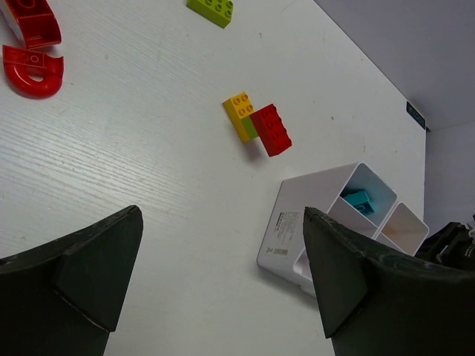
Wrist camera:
What depth would a depth sensor at the camera report for the lime green brick at (246, 122)? (Unit: inches) No need to be exact. -> about 16in
would 20in of forward travel leave the gripper short of the red lego at (266, 120) -> no
How far away from the viewer does the yellow brick at (238, 107) sit? (Unit: inches) No need to be exact. -> about 16in
